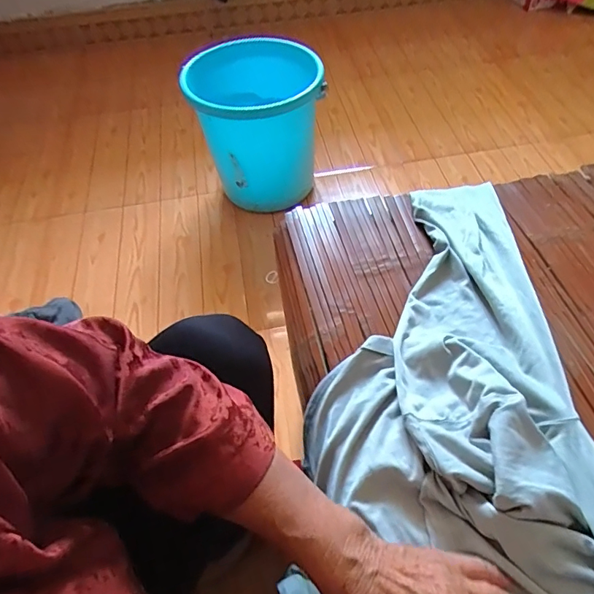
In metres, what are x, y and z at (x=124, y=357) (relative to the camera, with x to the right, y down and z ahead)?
(-0.120, 0.043, 0.323)

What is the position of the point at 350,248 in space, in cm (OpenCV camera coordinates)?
(6.9, -6.0, 57.7)

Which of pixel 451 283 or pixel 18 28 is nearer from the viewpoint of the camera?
pixel 451 283

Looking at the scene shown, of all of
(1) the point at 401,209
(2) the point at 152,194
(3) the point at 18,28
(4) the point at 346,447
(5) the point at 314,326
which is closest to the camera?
(4) the point at 346,447

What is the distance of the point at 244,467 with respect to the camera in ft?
1.05

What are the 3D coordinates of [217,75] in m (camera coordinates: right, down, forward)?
(-0.187, -0.529, 1.144)

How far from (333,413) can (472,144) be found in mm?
1200

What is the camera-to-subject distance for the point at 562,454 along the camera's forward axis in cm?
37.5

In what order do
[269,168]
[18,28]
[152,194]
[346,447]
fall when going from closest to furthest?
1. [346,447]
2. [269,168]
3. [152,194]
4. [18,28]

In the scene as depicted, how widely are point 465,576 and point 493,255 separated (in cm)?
35.7

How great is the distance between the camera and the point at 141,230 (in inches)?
48.43

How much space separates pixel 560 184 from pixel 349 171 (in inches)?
28.91

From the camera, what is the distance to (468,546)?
347 millimetres

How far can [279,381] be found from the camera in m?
0.93

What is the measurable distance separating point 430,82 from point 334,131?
34.5cm

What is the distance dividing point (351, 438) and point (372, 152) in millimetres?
1075

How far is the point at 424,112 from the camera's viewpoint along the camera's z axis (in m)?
1.43

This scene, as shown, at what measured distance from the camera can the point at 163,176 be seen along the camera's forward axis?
1.31m

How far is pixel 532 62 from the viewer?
1608mm

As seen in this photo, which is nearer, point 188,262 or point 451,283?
point 451,283

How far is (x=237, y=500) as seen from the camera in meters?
0.32

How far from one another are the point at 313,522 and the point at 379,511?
91 millimetres

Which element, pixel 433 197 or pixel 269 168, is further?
pixel 269 168
